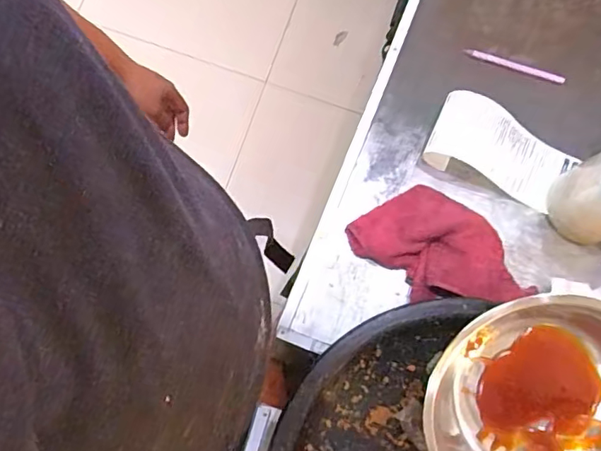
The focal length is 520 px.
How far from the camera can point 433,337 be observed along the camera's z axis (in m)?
0.510

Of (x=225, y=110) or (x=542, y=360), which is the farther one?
(x=225, y=110)

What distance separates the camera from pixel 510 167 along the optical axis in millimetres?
602

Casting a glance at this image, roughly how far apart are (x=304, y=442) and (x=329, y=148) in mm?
1057

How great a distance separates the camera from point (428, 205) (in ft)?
1.867

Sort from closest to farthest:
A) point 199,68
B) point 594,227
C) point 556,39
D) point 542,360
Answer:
1. point 542,360
2. point 594,227
3. point 556,39
4. point 199,68

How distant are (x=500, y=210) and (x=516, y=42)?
21.4cm

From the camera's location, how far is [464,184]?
599 millimetres

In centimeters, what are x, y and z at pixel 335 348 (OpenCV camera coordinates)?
(3.4, 12.0, 50.6)

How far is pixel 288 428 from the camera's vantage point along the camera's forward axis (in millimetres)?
491

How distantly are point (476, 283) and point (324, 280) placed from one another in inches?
6.63

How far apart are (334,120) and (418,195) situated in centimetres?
90.4

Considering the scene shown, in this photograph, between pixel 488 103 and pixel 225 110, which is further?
pixel 225 110

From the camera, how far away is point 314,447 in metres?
0.501

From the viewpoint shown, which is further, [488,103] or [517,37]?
[517,37]

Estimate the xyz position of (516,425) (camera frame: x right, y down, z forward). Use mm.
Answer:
(219, 203, 526)

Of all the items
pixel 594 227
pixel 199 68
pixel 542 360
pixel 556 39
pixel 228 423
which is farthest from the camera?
pixel 199 68

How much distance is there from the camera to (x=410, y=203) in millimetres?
573

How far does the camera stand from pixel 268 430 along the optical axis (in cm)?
54.6

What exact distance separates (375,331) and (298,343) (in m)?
0.095

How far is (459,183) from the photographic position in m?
0.599

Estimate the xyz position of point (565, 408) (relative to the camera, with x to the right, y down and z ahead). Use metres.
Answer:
(0.258, 0.179, 0.507)

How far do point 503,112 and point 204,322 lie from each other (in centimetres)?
44.5
